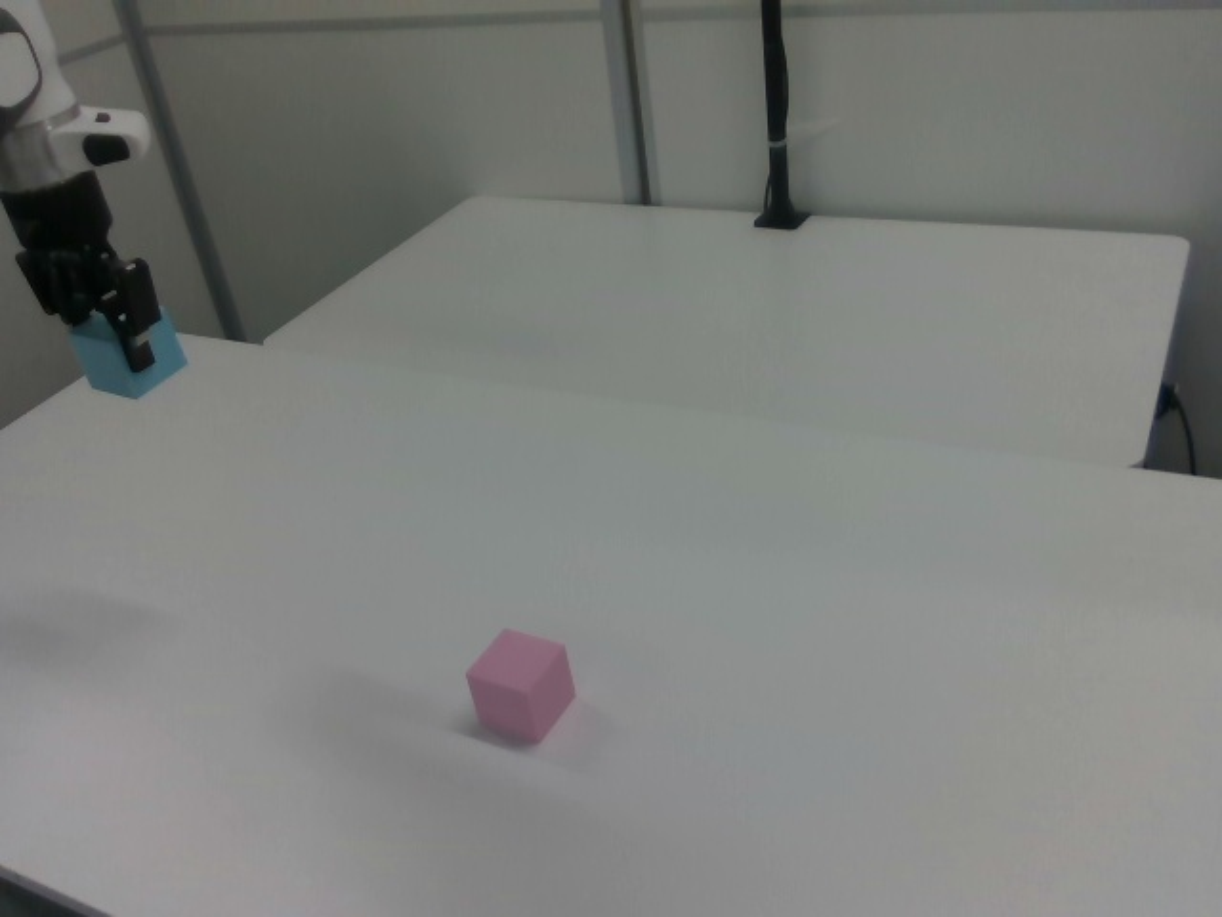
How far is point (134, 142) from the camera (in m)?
0.912
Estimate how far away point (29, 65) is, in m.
0.829
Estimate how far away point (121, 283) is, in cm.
94.4
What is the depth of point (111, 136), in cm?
90.4
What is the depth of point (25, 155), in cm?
88.4
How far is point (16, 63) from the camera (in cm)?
81.4
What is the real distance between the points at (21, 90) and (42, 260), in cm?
20.1
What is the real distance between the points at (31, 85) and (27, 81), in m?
0.005
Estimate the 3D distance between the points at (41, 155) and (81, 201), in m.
0.049
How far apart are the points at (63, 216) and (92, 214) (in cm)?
2.4
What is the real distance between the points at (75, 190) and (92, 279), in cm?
7.7
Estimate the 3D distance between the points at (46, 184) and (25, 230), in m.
0.043
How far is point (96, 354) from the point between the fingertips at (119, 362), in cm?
2.9
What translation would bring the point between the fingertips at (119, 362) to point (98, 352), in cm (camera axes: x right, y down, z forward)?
-2.4, -1.0, 1.2
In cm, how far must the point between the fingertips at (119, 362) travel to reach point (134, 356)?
3.9
